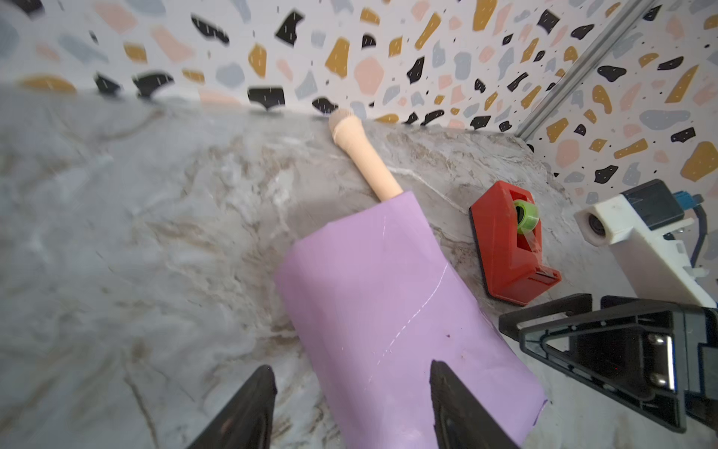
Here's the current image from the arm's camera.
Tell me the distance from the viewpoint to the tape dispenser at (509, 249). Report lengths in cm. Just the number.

31.6

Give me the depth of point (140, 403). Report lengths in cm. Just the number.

17.9

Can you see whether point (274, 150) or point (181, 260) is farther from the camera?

point (274, 150)

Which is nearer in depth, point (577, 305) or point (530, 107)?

point (577, 305)

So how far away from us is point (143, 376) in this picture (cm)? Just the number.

18.7

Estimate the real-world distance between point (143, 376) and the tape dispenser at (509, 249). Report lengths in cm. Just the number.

38.7

